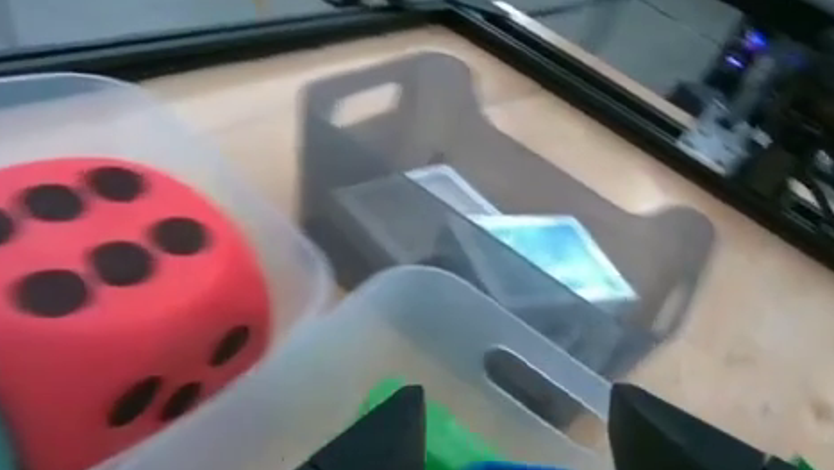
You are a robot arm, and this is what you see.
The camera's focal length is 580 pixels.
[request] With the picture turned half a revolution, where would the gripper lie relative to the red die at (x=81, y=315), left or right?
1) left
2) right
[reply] 1
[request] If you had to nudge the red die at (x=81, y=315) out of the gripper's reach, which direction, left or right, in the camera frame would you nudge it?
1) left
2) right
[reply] 1
